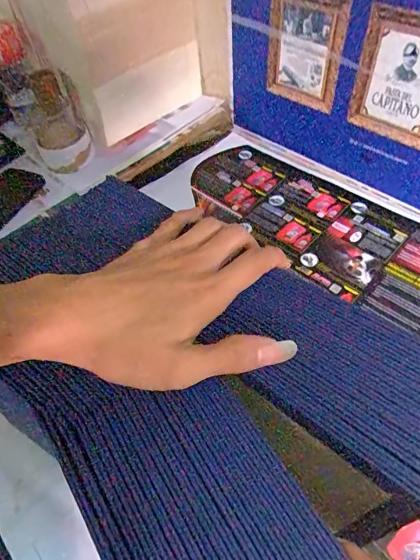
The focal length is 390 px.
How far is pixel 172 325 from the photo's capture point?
0.208m

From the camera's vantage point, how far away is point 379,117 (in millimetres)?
548

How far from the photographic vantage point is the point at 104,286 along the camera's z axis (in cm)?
21.6

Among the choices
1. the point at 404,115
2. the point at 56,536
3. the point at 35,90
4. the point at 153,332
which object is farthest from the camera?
the point at 35,90

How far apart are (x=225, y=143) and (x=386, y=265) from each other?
37.8 cm

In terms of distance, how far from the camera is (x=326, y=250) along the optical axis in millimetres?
548

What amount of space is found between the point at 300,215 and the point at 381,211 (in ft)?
0.398

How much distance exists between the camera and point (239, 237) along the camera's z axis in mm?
258

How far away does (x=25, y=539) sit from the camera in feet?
1.174

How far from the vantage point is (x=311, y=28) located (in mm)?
550

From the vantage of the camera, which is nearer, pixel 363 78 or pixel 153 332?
pixel 153 332

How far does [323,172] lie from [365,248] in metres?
0.186

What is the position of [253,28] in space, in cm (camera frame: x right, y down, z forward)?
(7.1, -40.8, 63.5)

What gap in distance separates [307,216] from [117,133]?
45.2 cm

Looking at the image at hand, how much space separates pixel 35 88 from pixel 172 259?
0.576 metres

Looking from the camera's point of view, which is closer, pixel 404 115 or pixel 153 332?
pixel 153 332

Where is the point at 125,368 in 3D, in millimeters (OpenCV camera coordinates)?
(-46, 48, 207)

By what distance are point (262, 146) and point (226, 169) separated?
0.096 meters

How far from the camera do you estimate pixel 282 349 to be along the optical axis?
0.713 ft

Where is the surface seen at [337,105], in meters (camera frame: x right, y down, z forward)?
(0.196, -0.267, 0.597)

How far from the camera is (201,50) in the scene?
0.747m

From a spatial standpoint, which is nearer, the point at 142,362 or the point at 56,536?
the point at 142,362

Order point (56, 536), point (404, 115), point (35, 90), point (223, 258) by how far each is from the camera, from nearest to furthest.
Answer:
point (223, 258), point (56, 536), point (404, 115), point (35, 90)
